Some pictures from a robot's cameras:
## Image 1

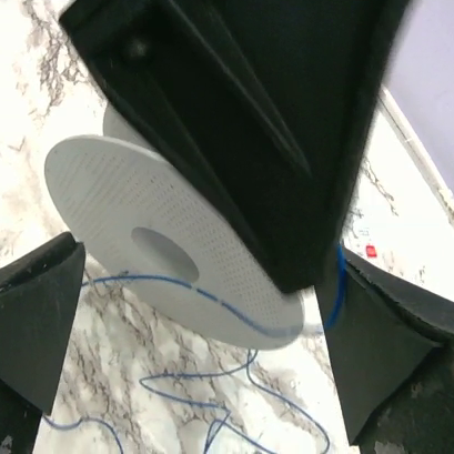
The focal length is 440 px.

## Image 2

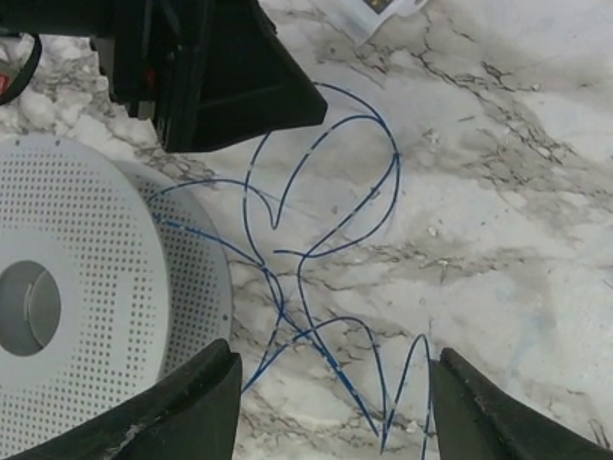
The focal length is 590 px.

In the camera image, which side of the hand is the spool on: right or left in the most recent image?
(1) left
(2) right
1
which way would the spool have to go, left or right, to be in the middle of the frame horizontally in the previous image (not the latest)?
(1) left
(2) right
2
